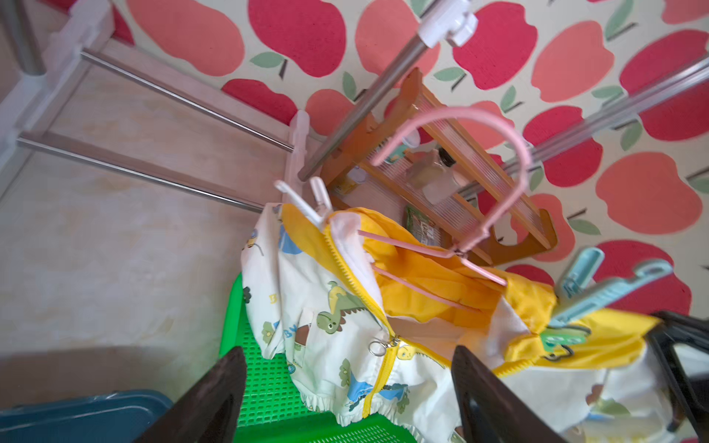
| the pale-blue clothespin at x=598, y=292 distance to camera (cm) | 14.8 |
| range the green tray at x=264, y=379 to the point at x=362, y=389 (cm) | 17.6 |
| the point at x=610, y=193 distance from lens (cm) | 59.7 |
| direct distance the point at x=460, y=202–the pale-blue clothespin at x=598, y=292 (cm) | 56.4 |
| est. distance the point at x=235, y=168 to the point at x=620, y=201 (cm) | 86.6 |
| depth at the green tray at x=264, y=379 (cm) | 38.0 |
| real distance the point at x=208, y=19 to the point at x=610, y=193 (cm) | 93.4 |
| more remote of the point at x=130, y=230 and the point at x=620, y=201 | point at x=620, y=201 |
